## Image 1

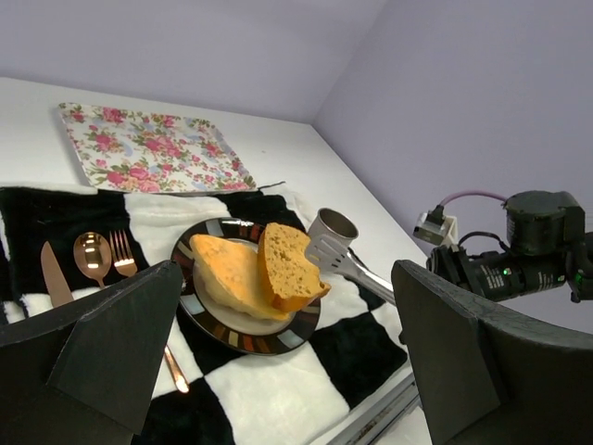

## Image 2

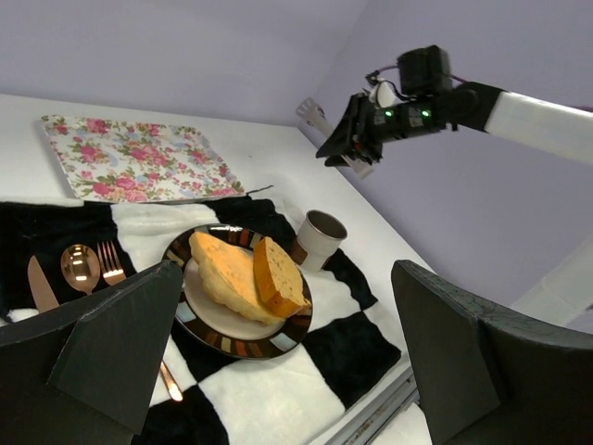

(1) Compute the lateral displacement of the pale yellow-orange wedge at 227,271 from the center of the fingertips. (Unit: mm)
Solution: Probably 83 mm to the left.
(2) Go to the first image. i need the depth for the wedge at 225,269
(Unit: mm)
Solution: Maybe 442 mm.
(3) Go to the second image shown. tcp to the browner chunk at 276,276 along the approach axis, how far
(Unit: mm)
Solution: Approximately 169 mm.
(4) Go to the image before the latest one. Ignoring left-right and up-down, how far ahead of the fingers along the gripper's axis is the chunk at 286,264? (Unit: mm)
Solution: Estimated 176 mm.
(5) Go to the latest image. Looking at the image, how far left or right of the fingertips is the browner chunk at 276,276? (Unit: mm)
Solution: Around 23 mm to the left.
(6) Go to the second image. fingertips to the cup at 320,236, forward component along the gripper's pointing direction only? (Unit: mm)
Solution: 271 mm ahead.
